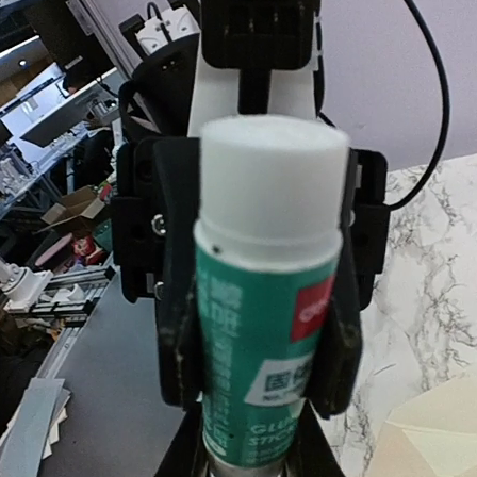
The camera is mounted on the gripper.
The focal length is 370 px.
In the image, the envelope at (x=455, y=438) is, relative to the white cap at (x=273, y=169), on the right.
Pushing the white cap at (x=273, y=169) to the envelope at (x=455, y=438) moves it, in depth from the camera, farther
